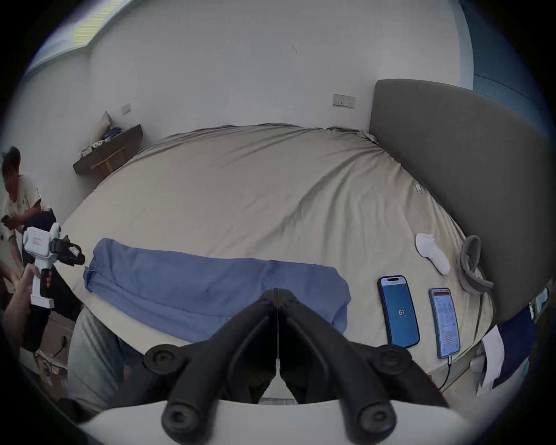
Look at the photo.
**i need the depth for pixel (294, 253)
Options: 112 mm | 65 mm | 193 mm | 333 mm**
333 mm

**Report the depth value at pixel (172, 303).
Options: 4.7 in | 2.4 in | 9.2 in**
9.2 in

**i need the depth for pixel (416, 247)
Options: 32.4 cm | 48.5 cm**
32.4 cm

